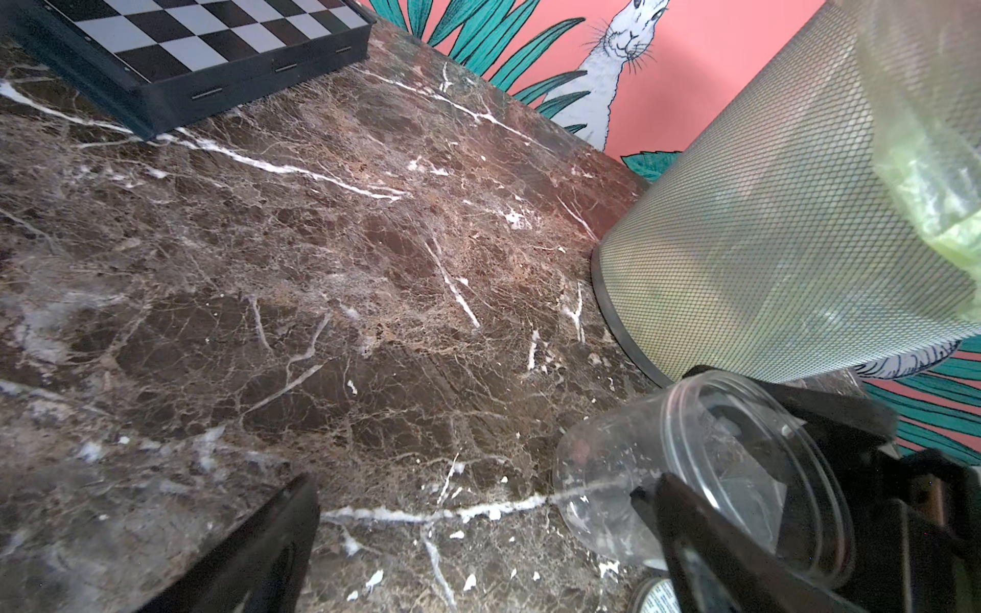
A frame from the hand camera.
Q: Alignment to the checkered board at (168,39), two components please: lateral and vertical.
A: Left: 21.4 cm and up: 13.0 cm.
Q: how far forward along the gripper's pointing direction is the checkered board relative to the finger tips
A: 22.2 cm.
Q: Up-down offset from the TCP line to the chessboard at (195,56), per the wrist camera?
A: Up: 12.0 cm.
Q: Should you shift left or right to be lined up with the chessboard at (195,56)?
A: Left.
